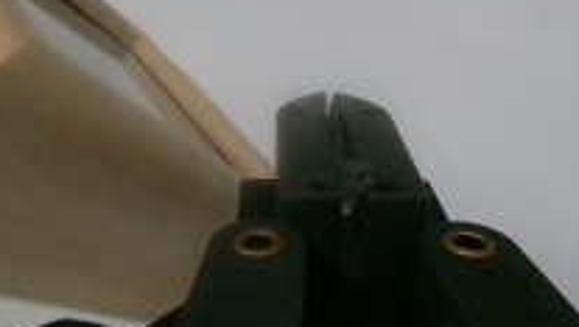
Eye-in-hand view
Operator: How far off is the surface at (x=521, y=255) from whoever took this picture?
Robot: approx. 0.071 m
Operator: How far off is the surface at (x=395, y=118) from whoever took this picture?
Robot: approx. 0.203 m
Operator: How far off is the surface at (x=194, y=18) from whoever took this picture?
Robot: approx. 0.244 m
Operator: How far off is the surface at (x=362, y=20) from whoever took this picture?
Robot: approx. 0.233 m
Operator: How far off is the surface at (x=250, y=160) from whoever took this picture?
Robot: approx. 0.197 m
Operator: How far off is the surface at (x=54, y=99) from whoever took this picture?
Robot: approx. 0.069 m
